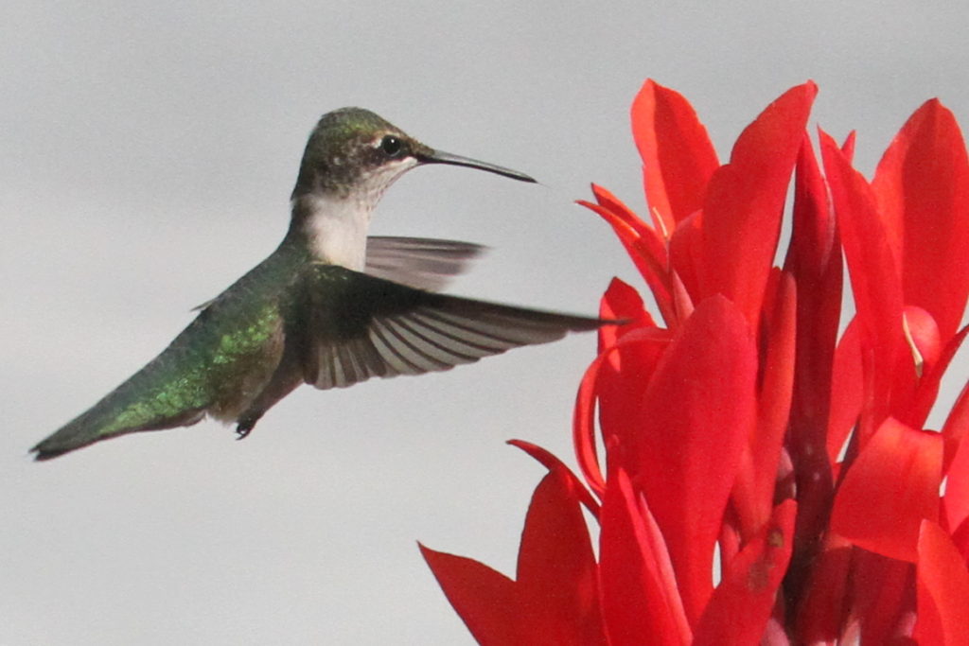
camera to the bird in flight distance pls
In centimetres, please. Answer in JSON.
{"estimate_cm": 26.8}
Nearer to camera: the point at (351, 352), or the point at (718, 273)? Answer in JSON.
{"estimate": "point at (718, 273)"}
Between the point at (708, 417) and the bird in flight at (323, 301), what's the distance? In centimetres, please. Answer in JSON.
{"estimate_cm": 10.6}
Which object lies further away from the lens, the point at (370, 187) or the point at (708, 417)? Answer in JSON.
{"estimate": "point at (370, 187)"}
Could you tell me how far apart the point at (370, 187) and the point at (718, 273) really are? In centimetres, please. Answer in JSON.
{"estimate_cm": 11.3}
